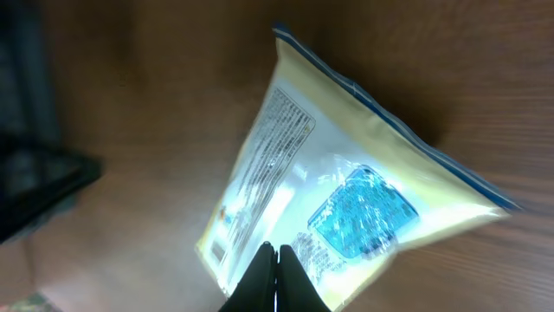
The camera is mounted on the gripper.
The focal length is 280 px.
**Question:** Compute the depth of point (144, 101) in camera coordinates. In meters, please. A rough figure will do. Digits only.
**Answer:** 0.29

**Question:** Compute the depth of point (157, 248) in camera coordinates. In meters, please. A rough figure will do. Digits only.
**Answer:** 0.33

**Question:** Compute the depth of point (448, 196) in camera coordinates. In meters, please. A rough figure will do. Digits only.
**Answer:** 0.12

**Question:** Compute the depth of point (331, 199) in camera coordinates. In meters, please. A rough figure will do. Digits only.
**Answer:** 0.15

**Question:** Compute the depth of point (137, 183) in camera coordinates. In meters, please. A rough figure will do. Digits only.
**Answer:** 0.33

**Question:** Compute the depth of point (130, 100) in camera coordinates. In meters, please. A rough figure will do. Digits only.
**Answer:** 0.31

